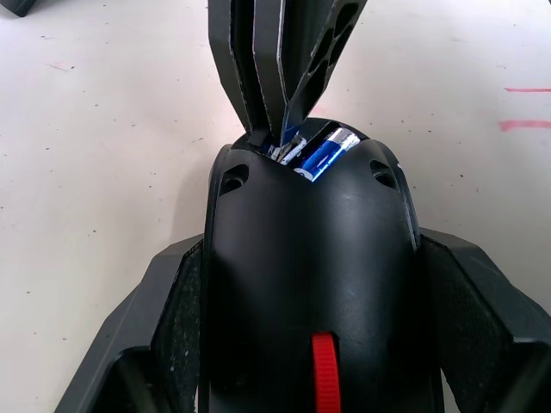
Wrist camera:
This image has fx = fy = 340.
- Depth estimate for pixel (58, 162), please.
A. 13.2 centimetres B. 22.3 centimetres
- A
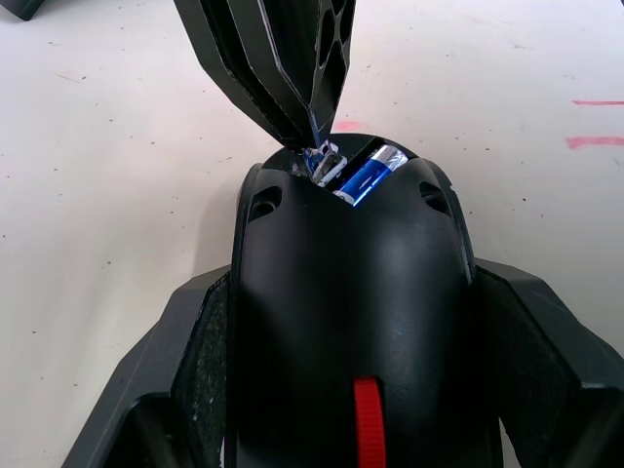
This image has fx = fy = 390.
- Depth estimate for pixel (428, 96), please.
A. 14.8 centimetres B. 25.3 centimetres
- A
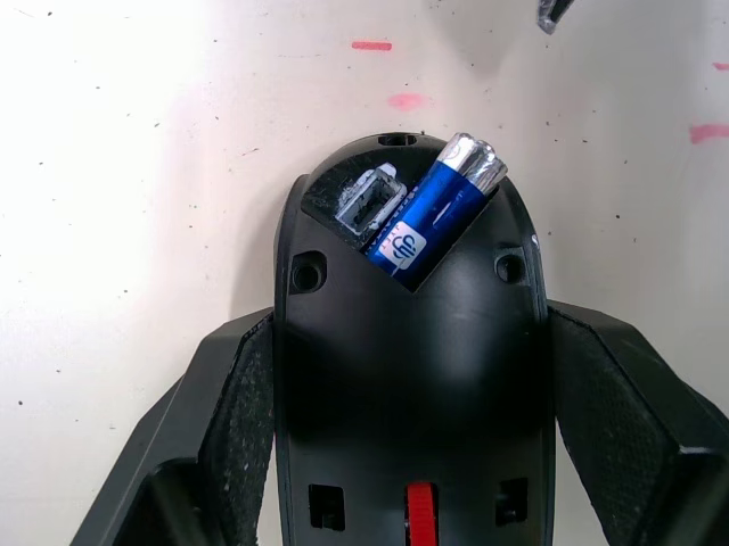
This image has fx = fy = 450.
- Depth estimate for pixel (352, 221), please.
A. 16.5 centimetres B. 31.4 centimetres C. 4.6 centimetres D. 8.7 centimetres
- D
